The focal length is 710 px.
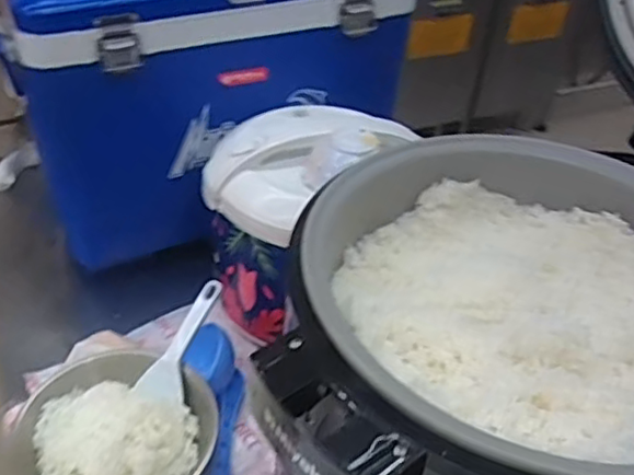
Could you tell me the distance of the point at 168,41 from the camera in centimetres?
79.2

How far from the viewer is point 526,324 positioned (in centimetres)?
53.4

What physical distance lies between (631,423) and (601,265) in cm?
19.2

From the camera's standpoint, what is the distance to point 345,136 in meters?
0.74

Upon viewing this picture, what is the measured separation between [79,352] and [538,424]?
0.55m

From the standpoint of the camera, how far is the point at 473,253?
653 mm

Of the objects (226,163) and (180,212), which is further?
(180,212)

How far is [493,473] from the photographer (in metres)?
0.41

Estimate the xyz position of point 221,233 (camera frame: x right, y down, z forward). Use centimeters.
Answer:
(-10.9, -0.5, 79.6)

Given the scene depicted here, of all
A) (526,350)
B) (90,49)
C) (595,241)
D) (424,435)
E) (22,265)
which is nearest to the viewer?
(424,435)

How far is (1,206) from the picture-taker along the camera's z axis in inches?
44.88

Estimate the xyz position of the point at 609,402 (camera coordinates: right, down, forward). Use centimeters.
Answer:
(18.9, 10.7, 47.2)

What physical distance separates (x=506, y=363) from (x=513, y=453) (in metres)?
0.10

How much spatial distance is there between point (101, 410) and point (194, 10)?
44.4 centimetres

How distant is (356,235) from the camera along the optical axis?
64.2 cm

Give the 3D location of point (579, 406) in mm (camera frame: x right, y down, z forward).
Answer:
(171, 110, 473)

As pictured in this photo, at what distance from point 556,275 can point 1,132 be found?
1.04 metres

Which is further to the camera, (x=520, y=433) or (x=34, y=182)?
(x=34, y=182)

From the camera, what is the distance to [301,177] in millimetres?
753

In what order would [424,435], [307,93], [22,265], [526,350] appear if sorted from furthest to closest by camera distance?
[22,265] > [307,93] > [526,350] > [424,435]

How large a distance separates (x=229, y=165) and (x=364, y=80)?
0.26 metres

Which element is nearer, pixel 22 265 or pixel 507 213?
pixel 507 213

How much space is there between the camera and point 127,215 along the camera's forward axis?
954 mm
